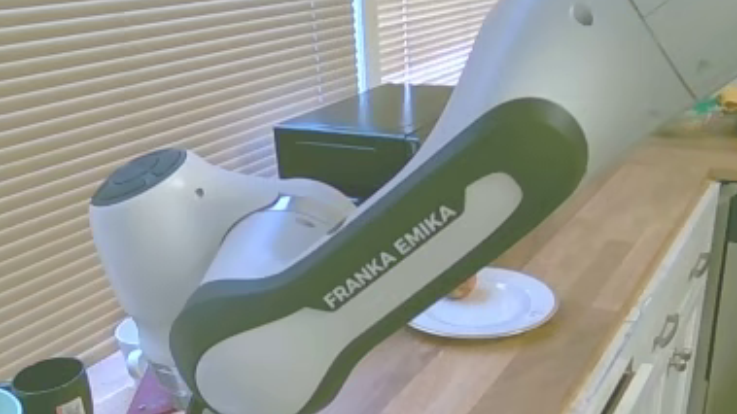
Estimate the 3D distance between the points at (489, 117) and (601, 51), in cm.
6.1
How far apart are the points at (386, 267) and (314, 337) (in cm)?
5.7
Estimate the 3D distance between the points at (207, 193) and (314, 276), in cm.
12.8
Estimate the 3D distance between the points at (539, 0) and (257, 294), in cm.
20.3
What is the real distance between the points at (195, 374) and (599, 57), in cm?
26.8
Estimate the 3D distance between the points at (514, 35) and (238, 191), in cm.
20.1
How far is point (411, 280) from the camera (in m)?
0.397
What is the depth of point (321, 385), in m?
0.431
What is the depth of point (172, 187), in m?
0.476
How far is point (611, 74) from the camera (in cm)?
36.5
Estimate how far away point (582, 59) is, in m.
0.363
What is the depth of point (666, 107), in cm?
38.7
